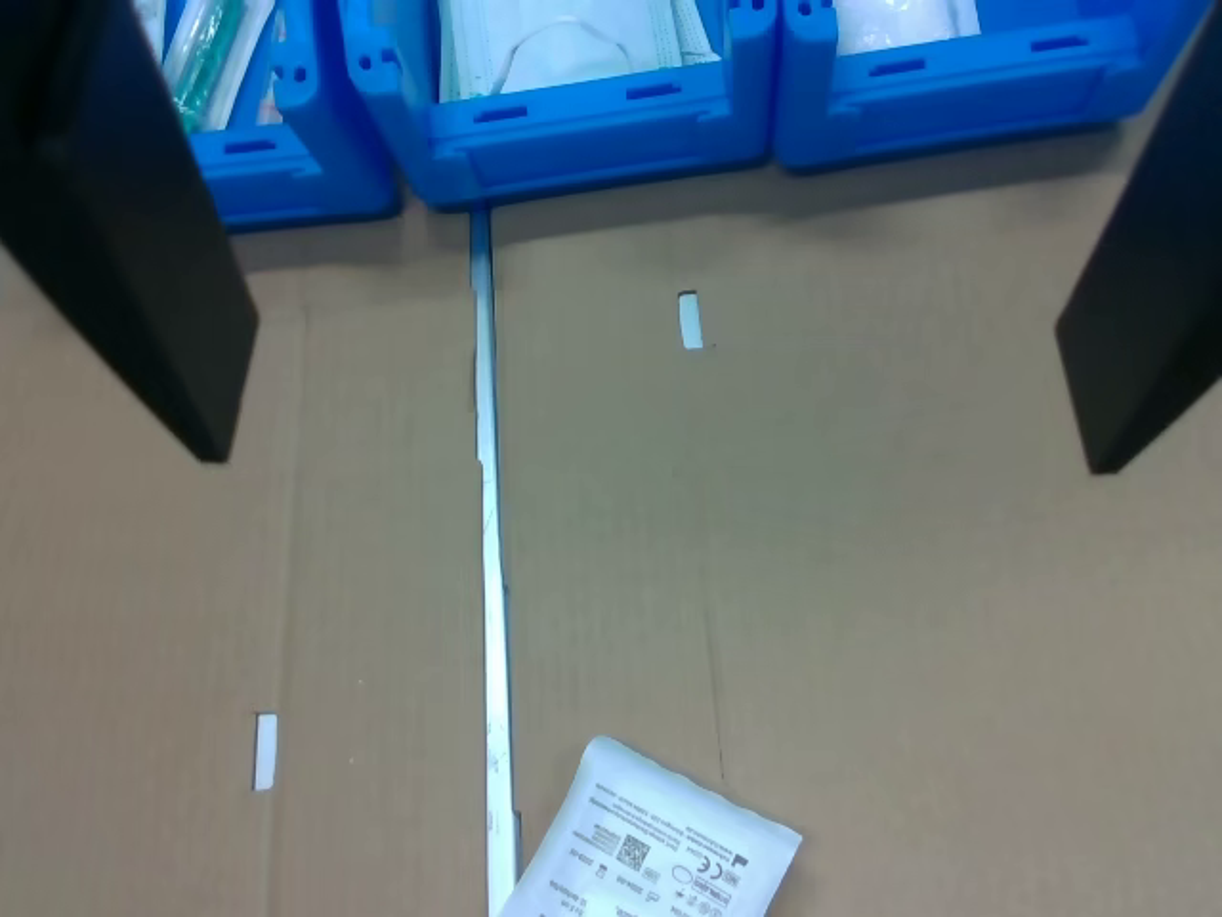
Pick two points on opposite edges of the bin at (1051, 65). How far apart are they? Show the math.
Real size: about 14.9 cm
Edges: (778, 85), (1158, 85)
Size in the image = 1158 - 778 = 380 px
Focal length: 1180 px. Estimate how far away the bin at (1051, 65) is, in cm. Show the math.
Distance = focal length * real size / size in the image = 1180 * 14.9 / 380 = 46.3 cm
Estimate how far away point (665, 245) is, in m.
0.50
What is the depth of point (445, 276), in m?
0.50
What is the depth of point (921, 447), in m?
0.45
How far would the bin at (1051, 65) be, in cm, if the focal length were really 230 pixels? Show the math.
Distance = focal length * real size / size in the image = 230 * 14.9 / 380 = 9.0 cm
